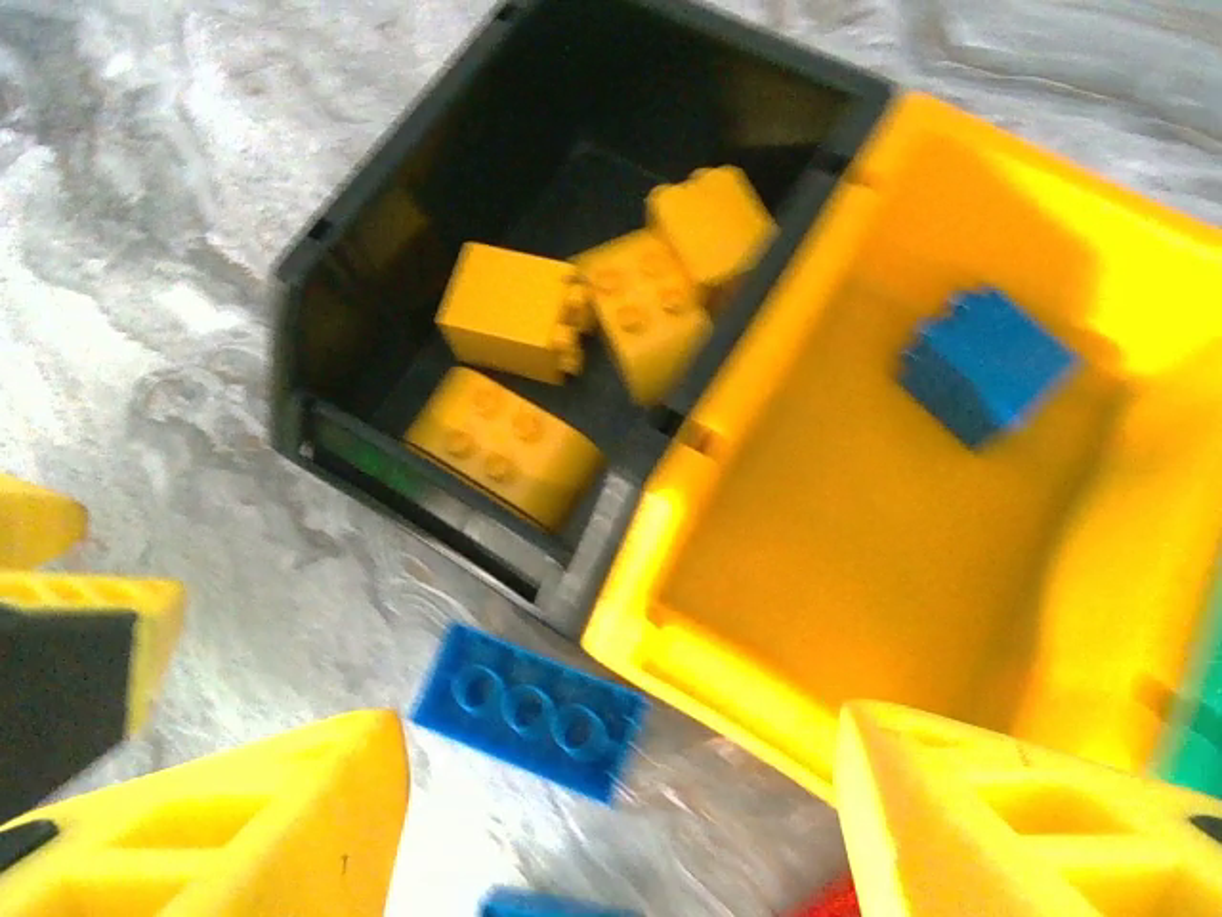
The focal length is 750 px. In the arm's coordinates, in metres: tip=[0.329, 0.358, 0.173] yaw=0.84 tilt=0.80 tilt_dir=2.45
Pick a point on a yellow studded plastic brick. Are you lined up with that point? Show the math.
Yellow studded plastic brick: at (655, 325)
Spot straight below the gripper: (644, 739)
Offset right in the picture ≈ 0.009 m
Offset up in the picture ≈ 0.133 m
Picture right, in the arm's axes = (cos(yaw), sin(yaw)) = (cos(0.84), sin(0.84)) = (0.667, 0.745)
Picture up, in the arm's axes = (-sin(yaw), cos(yaw)) = (-0.745, 0.667)
Move = offset right * picture right + offset up * picture up = 0.009 * (0.667, 0.745) + 0.133 * (-0.745, 0.667) = (-0.093, 0.095) m
Goal = tip + move = (0.329, 0.358) + (-0.093, 0.095) = (0.236, 0.453) m
Distance to move = sqrt((-0.093)^2 + 0.095^2) = 0.133 m
Lined up (within 0.02 m)? 0.133 >= 0.02, so no
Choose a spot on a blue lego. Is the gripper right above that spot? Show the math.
Blue lego: at (554, 721)
Spot straight below the gripper: (644, 739)
Offset right in the picture ≈ -0.026 m
Offset up in the picture ≈ 0.005 m
Picture right, in the arm's axes = (cos(yaw), sin(yaw)) = (cos(0.84), sin(0.84)) = (0.667, 0.745)
Picture up, in the arm's axes = (-sin(yaw), cos(yaw)) = (-0.745, 0.667)
Move = offset right * picture right + offset up * picture up = -0.026 * (0.667, 0.745) + 0.005 * (-0.745, 0.667) = (-0.021, -0.016) m
Goal = tip + move = (0.329, 0.358) + (-0.021, -0.016) = (0.308, 0.342) m
Distance to move = sqrt((-0.021)^2 + (-0.016)^2) = 0.026 m
Lined up (within 0.02 m)? 0.026 >= 0.02, so no
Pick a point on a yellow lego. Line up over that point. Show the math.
Yellow lego: at (478, 428)
Spot straight below the gripper: (644, 739)
Offset right in the picture ≈ -0.051 m
Offset up in the picture ≈ 0.097 m
Picture right, in the arm's axes = (cos(yaw), sin(yaw)) = (cos(0.84), sin(0.84)) = (0.667, 0.745)
Picture up, in the arm's axes = (-sin(yaw), cos(yaw)) = (-0.745, 0.667)
Move = offset right * picture right + offset up * picture up = -0.051 * (0.667, 0.745) + 0.097 * (-0.745, 0.667) = (-0.106, 0.027) m
Goal = tip + move = (0.329, 0.358) + (-0.106, 0.027) = (0.223, 0.385) m
Distance to move = sqrt((-0.106)^2 + 0.027^2) = 0.109 m
Lined up to begin with (within 0.02 m)? 0.109 >= 0.02, so no
